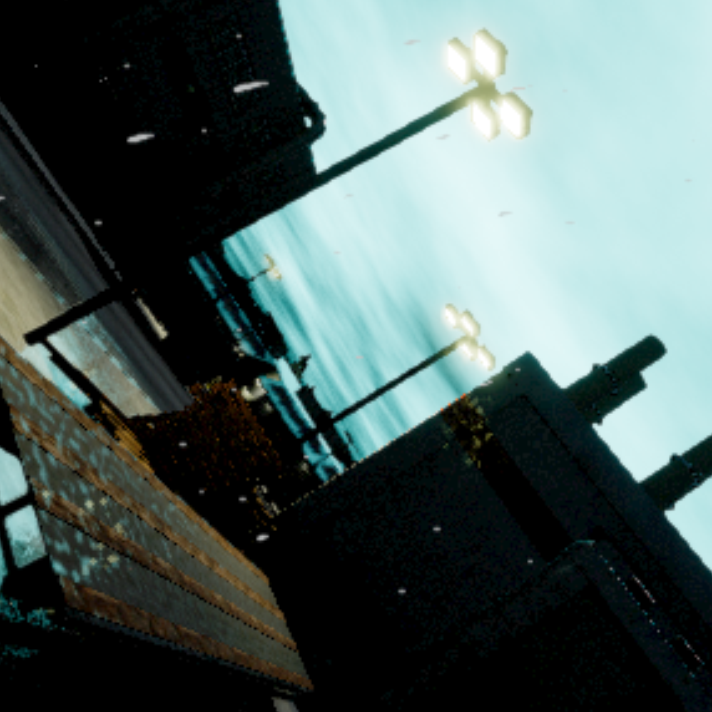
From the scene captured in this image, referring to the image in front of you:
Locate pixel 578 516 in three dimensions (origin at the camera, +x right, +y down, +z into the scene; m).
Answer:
(6.31, 4.42, 22.81)

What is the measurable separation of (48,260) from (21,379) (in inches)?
797

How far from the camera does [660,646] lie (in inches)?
138

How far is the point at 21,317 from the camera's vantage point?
14.6 metres

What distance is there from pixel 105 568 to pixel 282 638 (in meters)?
7.75

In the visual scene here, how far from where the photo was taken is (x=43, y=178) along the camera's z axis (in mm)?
36958

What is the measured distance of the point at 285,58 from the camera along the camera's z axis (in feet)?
149

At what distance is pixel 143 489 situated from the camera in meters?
8.05

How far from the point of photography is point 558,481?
2326 centimetres

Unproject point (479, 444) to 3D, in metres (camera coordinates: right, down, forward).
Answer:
(3.69, 2.52, 23.94)

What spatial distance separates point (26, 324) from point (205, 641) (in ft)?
29.5

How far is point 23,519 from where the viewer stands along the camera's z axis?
29.4 ft

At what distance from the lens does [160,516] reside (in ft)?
27.1

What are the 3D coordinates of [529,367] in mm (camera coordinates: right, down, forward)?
(5339, 234, 24504)

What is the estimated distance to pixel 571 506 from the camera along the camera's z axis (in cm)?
2295
